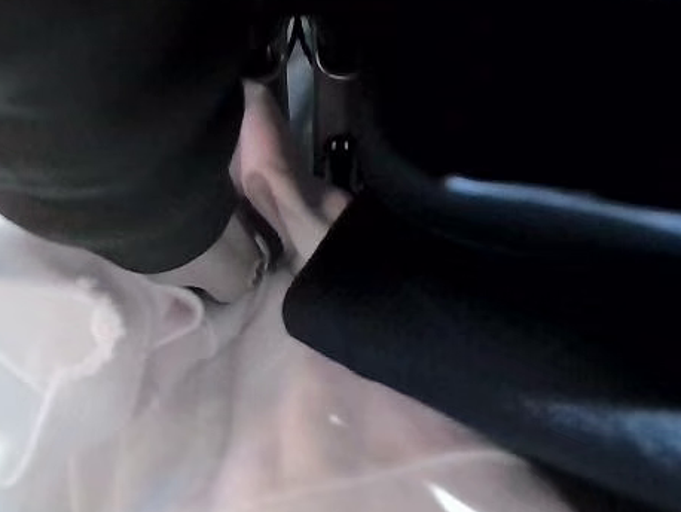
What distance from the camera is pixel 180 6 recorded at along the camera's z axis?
6.0cm

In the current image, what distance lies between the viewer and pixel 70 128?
6.3cm

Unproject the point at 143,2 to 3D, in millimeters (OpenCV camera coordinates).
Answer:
(-25, -32, 59)

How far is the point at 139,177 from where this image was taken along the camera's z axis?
0.243ft

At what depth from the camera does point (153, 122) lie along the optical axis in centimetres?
6.9

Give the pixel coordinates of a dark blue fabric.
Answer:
(568,338)

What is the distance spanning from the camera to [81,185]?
2.82 inches

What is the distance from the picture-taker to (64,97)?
59mm

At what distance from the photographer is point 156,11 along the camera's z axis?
0.189 feet

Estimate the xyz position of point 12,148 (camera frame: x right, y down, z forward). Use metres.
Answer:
(-0.048, -0.016, 0.065)

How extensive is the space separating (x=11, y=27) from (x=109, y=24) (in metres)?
0.010

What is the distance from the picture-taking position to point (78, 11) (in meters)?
0.053
